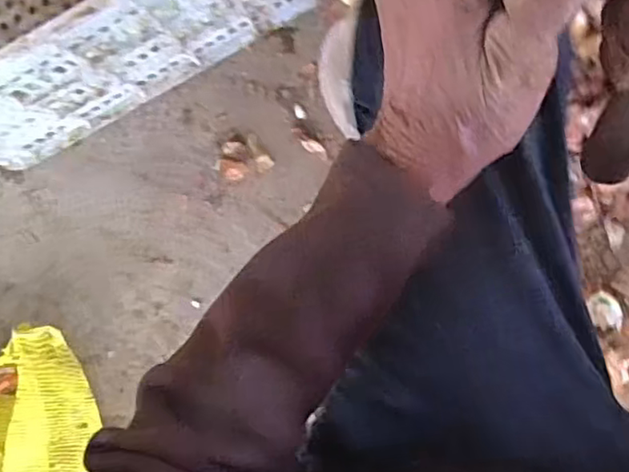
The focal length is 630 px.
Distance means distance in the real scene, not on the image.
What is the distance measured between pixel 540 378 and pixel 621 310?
1.565 ft

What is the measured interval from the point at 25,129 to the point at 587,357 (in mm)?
638

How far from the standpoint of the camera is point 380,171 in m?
0.259

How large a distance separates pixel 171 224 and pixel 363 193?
59.5cm

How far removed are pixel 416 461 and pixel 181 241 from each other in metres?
0.539

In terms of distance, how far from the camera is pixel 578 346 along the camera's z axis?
36.4 cm

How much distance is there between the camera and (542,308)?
1.159 feet

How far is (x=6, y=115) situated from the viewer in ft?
2.225

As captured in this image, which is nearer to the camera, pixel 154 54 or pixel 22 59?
pixel 22 59

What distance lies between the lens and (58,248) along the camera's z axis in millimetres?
825

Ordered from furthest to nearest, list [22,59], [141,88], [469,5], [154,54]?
[141,88] > [154,54] > [22,59] > [469,5]

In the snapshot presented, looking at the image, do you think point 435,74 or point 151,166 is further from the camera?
point 151,166

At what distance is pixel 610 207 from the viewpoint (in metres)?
0.759

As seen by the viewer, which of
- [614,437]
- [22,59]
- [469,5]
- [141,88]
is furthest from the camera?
[141,88]

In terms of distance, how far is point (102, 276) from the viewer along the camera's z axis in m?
0.829

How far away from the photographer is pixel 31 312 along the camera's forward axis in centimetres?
84.3

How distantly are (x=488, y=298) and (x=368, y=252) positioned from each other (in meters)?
0.111

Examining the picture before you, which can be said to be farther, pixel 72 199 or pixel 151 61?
pixel 72 199

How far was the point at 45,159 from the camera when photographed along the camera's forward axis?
0.828 m

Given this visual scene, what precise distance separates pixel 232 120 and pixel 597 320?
0.515m

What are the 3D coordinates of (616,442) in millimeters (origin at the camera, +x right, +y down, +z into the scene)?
(179, 122, 372)

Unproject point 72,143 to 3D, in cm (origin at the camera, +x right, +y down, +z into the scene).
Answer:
(-30.5, -11.8, 81.1)

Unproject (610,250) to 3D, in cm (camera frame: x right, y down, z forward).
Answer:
(36.2, 1.8, 76.8)
